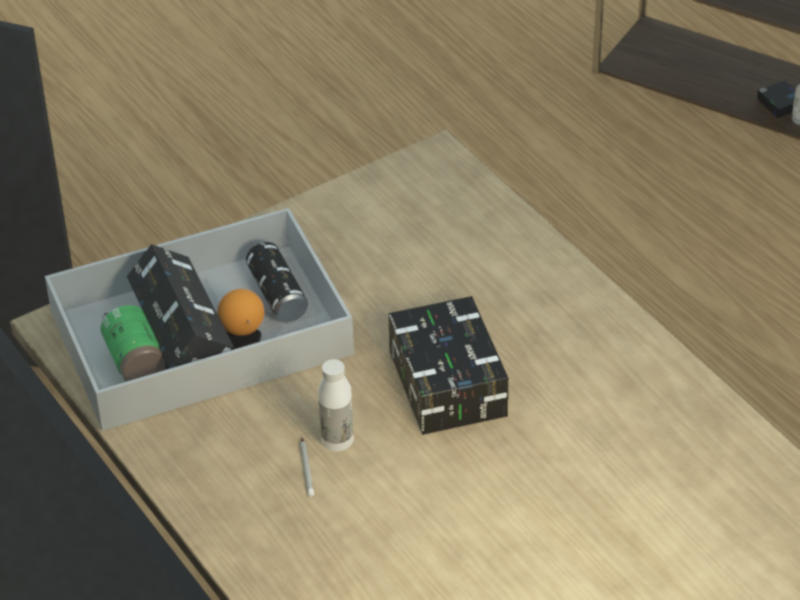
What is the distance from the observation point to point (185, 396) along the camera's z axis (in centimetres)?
306.6

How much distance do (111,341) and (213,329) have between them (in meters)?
0.149

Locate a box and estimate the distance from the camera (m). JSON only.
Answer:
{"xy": [448, 365], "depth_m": 3.016}

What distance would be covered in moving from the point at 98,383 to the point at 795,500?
0.994 meters

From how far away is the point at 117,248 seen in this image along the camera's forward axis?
460.0 cm

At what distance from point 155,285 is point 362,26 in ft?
7.032

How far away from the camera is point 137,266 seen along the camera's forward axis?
10.410 ft

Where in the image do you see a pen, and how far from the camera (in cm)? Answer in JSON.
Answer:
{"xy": [306, 468], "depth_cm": 297.7}

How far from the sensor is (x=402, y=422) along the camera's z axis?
304.7cm

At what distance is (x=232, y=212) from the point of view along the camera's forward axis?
467.8cm

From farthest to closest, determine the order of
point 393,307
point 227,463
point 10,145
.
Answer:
1. point 10,145
2. point 393,307
3. point 227,463

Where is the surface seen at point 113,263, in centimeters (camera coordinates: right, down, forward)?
(-42.2, -5.4, 319.9)

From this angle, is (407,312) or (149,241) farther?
(149,241)

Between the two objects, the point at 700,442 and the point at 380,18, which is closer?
the point at 700,442

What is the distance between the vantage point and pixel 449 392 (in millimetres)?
2984

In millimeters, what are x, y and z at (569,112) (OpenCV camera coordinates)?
(383, -424, 4909)

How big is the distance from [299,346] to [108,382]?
280 mm

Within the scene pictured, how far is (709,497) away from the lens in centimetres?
293.6

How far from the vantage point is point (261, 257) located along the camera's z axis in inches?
126.89
